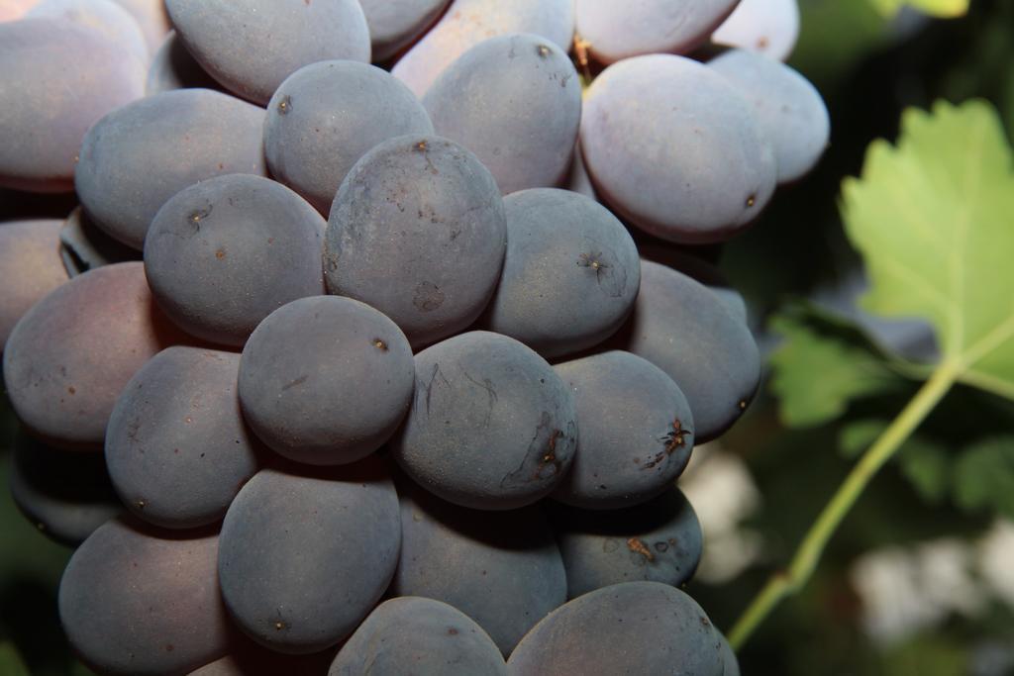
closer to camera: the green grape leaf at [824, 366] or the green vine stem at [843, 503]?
That would be the green vine stem.
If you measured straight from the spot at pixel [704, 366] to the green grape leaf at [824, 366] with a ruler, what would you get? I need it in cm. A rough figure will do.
Close to 10 cm.
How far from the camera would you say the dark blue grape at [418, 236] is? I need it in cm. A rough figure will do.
17 cm or so.
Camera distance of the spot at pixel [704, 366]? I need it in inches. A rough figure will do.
Roughly 7 in.
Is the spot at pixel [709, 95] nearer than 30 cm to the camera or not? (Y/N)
Y.
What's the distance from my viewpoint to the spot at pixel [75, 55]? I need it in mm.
About 183 mm from the camera.
